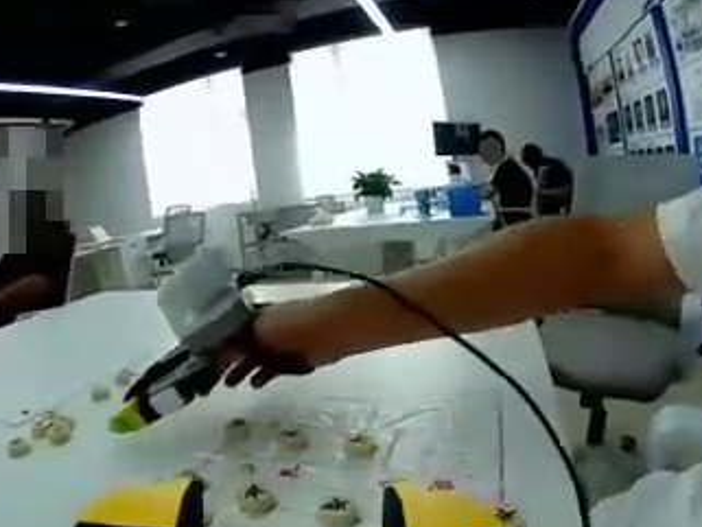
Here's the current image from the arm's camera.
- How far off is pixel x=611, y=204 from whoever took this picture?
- 1.32 metres.
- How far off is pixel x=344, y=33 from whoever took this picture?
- 4.74 metres.
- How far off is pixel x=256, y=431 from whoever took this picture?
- 0.42 metres.
